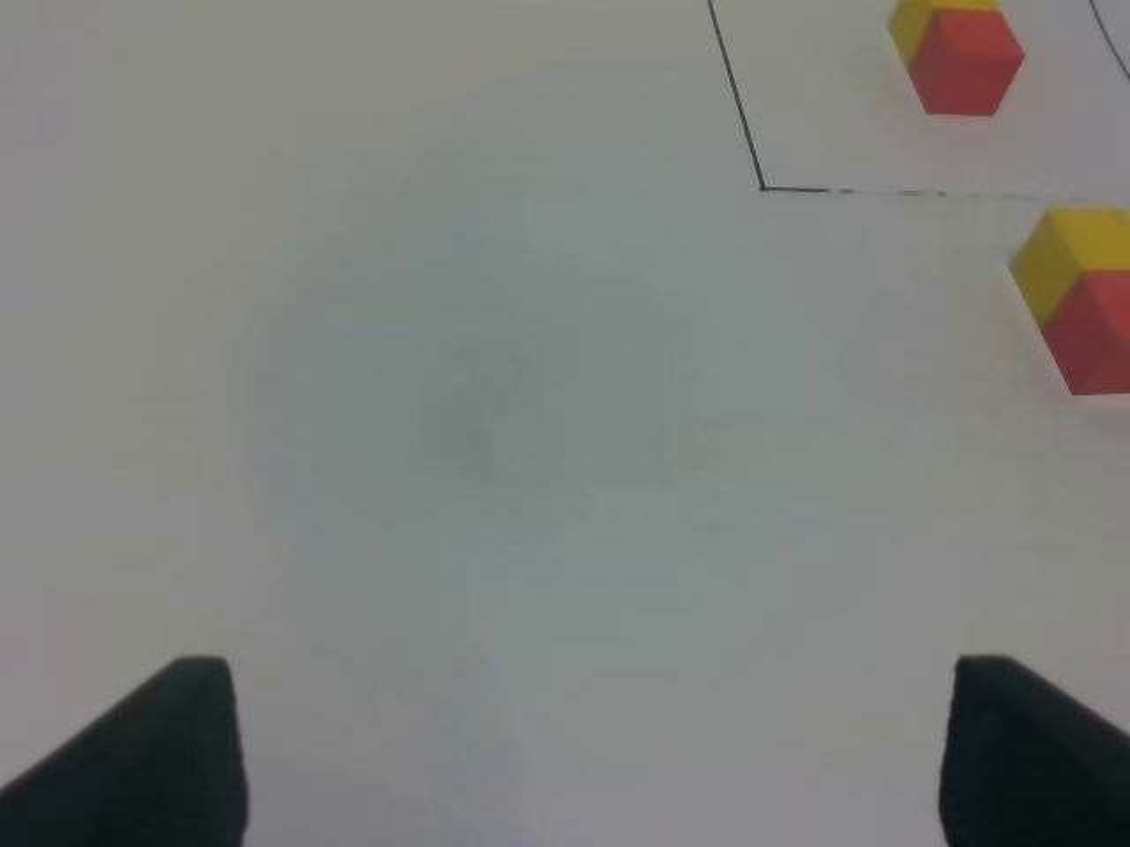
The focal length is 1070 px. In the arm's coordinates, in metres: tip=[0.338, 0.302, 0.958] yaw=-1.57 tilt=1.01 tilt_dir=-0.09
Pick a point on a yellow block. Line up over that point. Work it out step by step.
Yellow block: pixel (1072, 242)
Going straight down, the gripper lands: below the image
Offset right in the image ~ 0.252 m
Offset up in the image ~ 0.296 m
Image right, in the arm's axes = (cos(yaw), sin(yaw)) = (cos(-1.57), sin(-1.57)) = (0.001, -1.000)
Image up, in the arm's axes = (-sin(yaw), cos(yaw)) = (1.000, 0.001)
Move = offset right * image right + offset up * image up = 0.252 * (0.001, -1.000) + 0.296 * (1.000, 0.001) = (0.296, -0.252) m
New position = tip + move = (0.338, 0.302) + (0.296, -0.252) = (0.634, 0.050) m
Length of the move = sqrt(0.296**2 + (-0.252)**2) = 0.389 m
Lined up already (within 0.02 m)? 0.389 >= 0.02, so no
